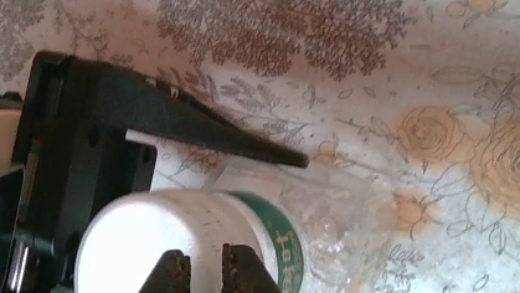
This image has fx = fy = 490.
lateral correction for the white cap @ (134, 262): left
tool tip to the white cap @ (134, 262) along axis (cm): 0.7
